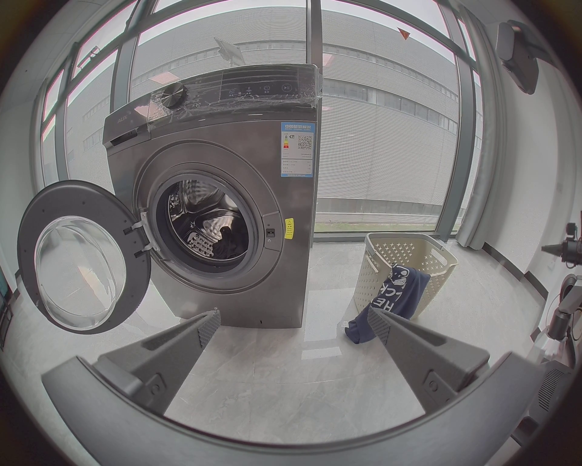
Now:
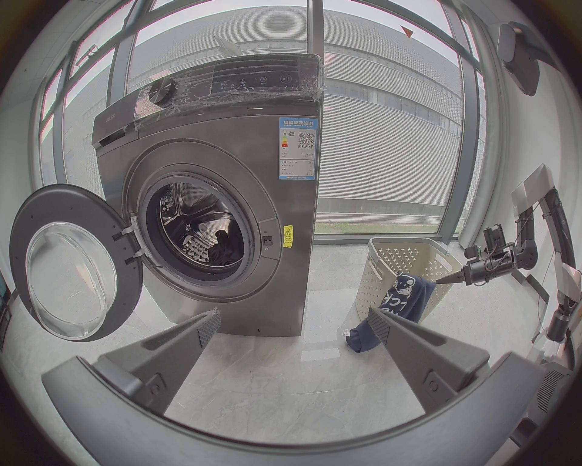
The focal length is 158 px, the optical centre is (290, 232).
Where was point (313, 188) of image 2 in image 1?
[312, 185]
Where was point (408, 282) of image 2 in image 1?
[402, 273]
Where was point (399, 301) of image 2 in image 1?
[395, 291]
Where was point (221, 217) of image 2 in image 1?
[224, 215]
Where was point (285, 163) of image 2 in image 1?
[287, 162]
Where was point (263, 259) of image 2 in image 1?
[266, 250]
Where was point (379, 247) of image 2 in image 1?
[376, 242]
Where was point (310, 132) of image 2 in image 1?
[309, 134]
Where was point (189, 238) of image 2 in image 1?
[194, 235]
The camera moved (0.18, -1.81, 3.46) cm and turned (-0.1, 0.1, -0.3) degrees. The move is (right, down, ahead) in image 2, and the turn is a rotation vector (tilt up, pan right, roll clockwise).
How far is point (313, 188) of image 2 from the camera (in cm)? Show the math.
Same point in image 1: (312, 185)
Lens distortion: small
With the camera's turn undone = (312, 185) rotated by (0.1, -0.1, 0.3) degrees = (312, 185)
Shift in y = 185 - 188 = -3 px, too small to triangulate
Depth by eye ≈ 29.4 cm
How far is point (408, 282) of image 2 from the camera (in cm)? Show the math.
Same point in image 1: (402, 273)
Lens distortion: too large to triangulate
Depth by eye ≈ 37.5 cm
